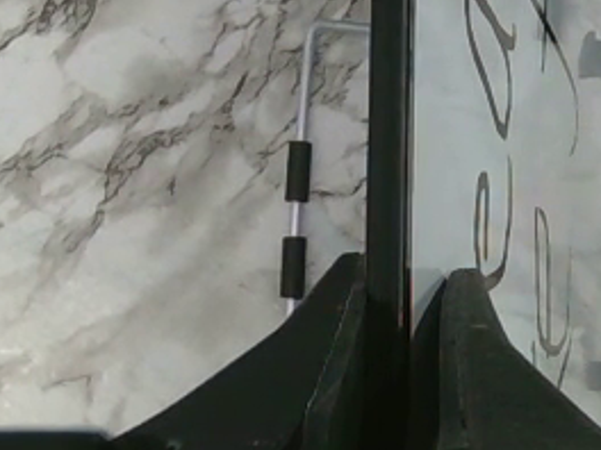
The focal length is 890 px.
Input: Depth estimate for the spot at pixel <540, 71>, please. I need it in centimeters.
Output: 21.7 cm
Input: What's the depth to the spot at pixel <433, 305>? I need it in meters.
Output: 0.132 m
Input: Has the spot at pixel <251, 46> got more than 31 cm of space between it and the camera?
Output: yep
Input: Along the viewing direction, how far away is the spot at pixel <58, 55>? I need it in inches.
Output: 15.1 in
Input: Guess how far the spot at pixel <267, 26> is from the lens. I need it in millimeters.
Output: 396 mm
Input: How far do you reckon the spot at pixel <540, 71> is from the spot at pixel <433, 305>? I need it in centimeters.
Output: 10.6 cm
